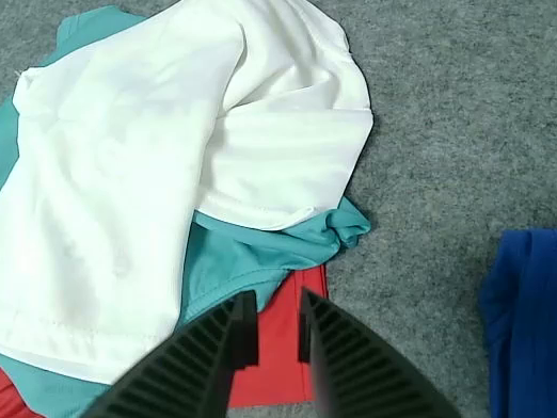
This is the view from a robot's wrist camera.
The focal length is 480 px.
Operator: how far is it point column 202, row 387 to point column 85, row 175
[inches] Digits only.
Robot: 9.3
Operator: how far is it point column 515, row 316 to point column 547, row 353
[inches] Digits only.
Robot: 1.0
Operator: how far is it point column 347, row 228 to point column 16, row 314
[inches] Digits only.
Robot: 7.6
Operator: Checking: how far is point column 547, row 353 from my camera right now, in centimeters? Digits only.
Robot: 25.1
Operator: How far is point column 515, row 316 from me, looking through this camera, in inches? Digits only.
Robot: 9.9
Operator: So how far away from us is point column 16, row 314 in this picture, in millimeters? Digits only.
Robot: 271
